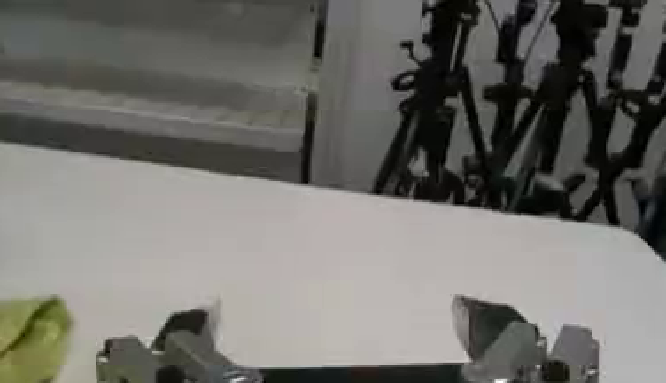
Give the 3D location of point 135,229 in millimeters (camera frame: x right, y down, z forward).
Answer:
(-178, 34, 528)

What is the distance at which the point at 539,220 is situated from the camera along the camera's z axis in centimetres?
67.0

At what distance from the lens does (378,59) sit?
1.556m

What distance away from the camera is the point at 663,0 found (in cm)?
153.2

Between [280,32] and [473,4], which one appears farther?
[280,32]

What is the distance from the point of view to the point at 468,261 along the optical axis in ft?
1.792

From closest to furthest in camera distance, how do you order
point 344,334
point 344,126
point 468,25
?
point 344,334 → point 468,25 → point 344,126

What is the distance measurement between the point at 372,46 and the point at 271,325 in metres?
1.239

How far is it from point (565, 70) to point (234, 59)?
0.771m

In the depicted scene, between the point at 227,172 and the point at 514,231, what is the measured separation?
1009mm

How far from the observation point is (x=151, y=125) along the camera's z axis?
44.93 inches

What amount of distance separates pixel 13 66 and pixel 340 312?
51.47 inches

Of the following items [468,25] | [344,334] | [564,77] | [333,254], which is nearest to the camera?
[344,334]

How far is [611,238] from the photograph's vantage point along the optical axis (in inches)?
25.32

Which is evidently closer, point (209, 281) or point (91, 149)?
point (209, 281)

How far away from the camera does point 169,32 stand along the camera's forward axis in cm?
145.0

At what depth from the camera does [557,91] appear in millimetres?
1218

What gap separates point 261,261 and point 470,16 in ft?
2.402

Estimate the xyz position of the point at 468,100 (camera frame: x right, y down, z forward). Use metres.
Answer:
(0.287, -0.193, 1.247)

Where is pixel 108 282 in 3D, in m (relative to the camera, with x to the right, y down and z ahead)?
(-0.169, 0.069, 0.440)

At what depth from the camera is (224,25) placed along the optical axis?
1435mm

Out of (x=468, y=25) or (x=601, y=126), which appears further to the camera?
(x=601, y=126)

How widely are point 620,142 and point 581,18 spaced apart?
1.472 feet
